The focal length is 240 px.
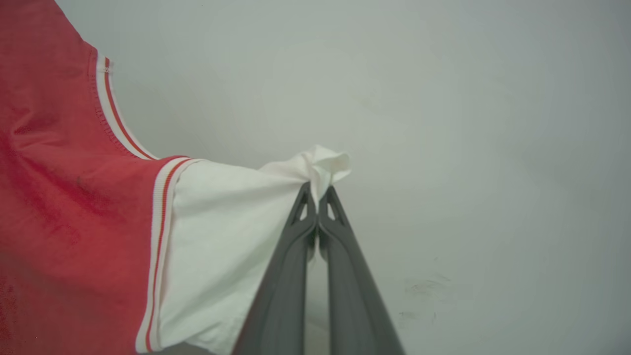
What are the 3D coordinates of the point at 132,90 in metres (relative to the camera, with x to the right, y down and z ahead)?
(-0.407, -0.184, 0.530)

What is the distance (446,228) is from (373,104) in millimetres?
287

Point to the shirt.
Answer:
(64, 197)

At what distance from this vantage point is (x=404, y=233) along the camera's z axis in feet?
1.65

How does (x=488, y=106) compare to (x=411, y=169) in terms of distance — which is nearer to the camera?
(x=488, y=106)

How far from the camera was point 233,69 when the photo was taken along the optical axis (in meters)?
0.48

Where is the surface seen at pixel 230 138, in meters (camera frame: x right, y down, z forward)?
(-0.183, -0.075, 0.527)

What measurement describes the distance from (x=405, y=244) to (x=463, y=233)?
0.12 meters

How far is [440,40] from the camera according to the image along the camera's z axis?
1.197ft

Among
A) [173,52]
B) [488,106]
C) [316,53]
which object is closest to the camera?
[488,106]

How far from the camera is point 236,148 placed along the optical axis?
52.9cm

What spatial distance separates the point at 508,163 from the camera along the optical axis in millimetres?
387

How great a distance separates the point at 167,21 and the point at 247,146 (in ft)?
0.97

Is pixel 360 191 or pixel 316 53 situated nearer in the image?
pixel 316 53

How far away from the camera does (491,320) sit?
1.730ft

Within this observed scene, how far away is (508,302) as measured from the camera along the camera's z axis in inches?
19.88

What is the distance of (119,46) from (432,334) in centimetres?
99.3

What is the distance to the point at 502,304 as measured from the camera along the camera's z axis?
510 mm
